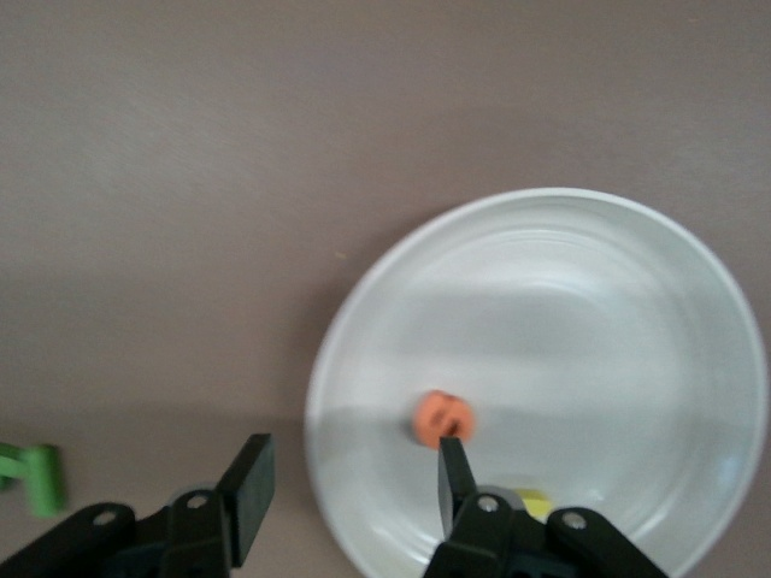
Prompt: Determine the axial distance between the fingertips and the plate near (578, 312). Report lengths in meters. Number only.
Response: 0.051

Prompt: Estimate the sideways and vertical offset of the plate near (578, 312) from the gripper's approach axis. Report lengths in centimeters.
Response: 9.7 to the right, then 4.4 up

